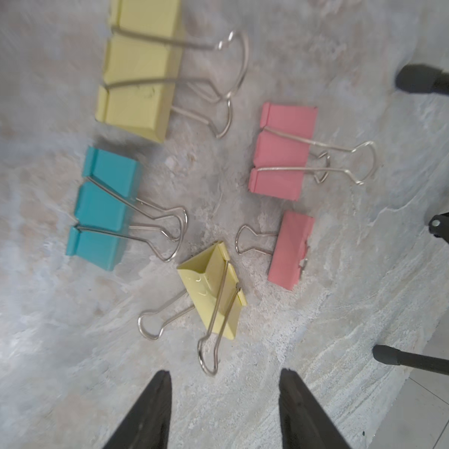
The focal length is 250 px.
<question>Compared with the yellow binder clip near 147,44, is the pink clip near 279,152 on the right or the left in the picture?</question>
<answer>right</answer>
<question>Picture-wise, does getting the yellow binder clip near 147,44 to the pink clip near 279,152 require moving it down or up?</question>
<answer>down</answer>
